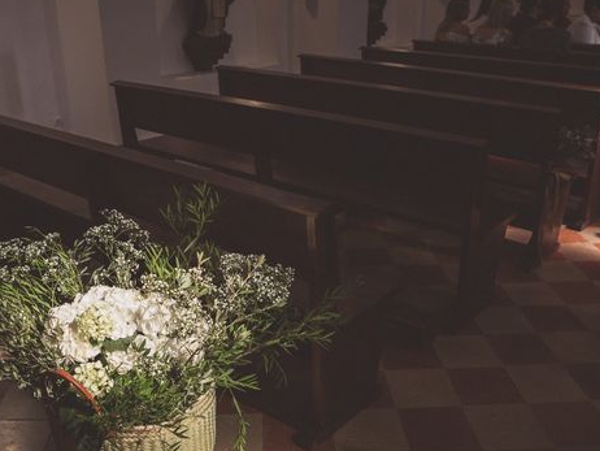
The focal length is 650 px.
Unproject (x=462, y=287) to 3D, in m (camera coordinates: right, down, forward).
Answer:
(0.81, 0.31, 3.26)

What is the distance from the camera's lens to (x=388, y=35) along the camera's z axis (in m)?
11.1

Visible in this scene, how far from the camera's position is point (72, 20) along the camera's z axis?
6.01m

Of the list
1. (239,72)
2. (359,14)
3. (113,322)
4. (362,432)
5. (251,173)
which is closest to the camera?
(113,322)

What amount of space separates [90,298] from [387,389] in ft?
5.28

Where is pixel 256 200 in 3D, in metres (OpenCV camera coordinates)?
(-0.16, -0.09, 2.32)

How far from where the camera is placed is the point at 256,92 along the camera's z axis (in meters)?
5.07

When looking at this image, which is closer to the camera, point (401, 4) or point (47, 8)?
point (47, 8)

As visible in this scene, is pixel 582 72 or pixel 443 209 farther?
pixel 582 72

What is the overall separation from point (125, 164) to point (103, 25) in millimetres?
3640

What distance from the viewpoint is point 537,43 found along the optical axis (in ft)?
20.3

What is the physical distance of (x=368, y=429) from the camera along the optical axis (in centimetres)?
258

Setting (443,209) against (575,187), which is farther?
(575,187)

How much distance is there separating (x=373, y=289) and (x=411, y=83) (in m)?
3.18

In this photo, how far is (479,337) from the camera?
324 centimetres

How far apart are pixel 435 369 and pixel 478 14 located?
603 cm

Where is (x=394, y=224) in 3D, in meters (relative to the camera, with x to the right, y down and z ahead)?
(0.67, -0.01, 4.69)

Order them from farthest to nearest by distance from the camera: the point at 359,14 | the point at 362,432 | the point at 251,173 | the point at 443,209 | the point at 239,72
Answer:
the point at 359,14 → the point at 239,72 → the point at 251,173 → the point at 443,209 → the point at 362,432

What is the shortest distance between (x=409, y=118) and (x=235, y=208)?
213cm

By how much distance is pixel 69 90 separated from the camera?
20.5 ft

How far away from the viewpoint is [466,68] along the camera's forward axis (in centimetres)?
582

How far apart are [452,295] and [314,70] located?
9.88ft

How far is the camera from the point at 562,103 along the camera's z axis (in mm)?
4467
